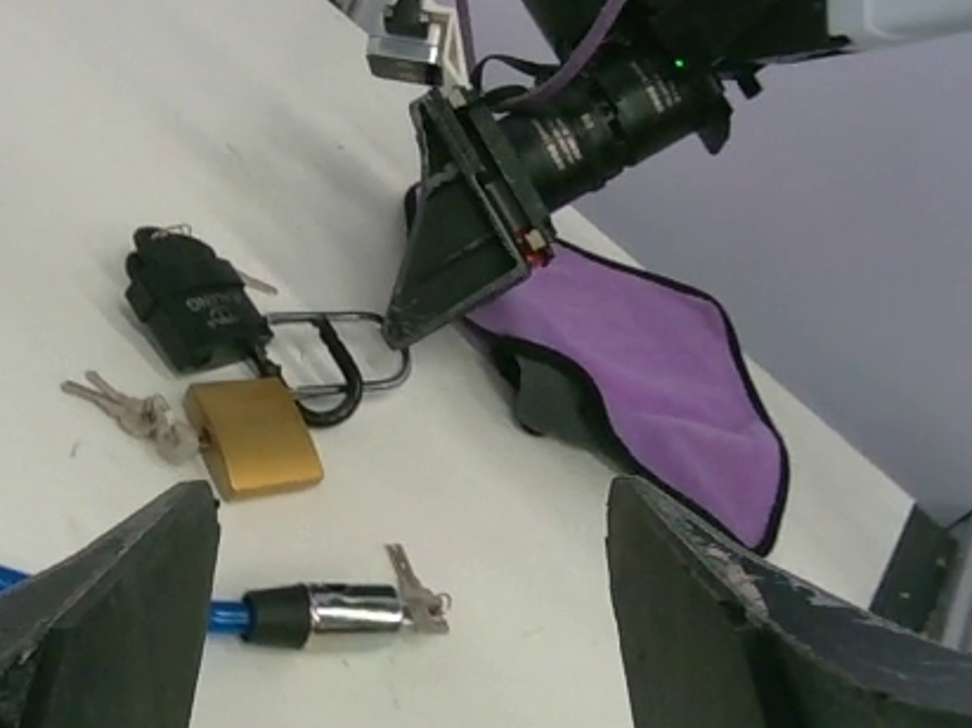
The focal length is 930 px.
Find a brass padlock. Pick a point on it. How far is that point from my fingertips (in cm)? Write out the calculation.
Where the fingertips would meet: pixel (408, 498), depth ≈ 14.9 cm
Brass padlock: pixel (258, 445), depth ≈ 39.6 cm
Forward = object depth - fingertip depth = 39.6 - 14.9 = 24.7 cm
Right of the fingertips ≈ -6.8 cm
Down from the fingertips ≈ 0.9 cm
Total distance = √(forward² + right² + down²) = √(24.7² + (-6.8)² + 0.9²) = 25.6 cm
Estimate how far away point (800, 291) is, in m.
0.740
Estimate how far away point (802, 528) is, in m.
0.578
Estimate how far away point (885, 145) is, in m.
0.672
